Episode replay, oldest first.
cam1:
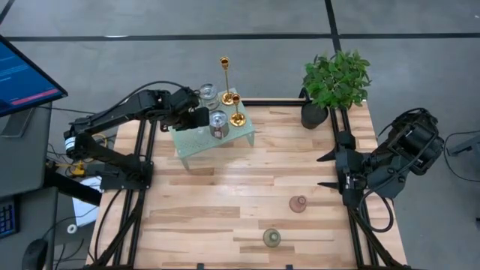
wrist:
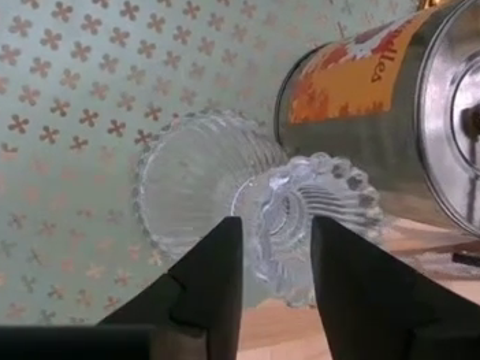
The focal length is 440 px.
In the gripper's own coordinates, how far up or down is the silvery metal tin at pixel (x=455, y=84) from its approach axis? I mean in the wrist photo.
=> Roughly 3.4 cm up.
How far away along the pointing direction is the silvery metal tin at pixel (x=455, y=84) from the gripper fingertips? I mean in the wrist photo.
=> Around 2.5 cm to go.
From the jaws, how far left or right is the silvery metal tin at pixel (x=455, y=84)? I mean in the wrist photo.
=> Maybe 4.9 cm right.
